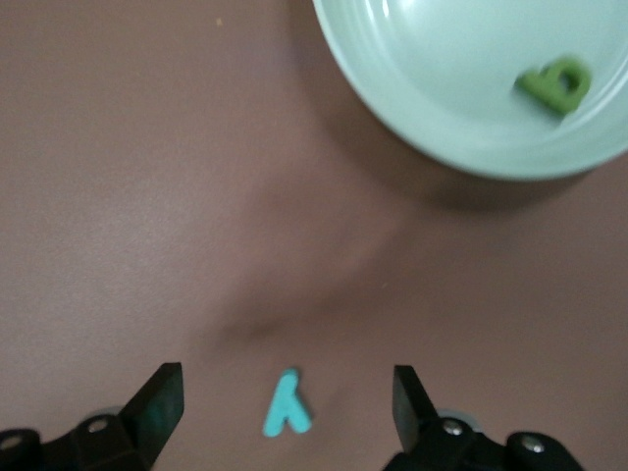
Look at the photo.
Pixel <151, 238> sits 19 cm from the camera.
From pixel <176, 143> to pixel <151, 238> it is 5 cm.
Pixel <544, 202> lies at roughly 20 cm from the camera.
Pixel <201, 325> and pixel <132, 115> sit about 11 cm from each other.
The photo places pixel <201, 325> at a depth of 20 cm.
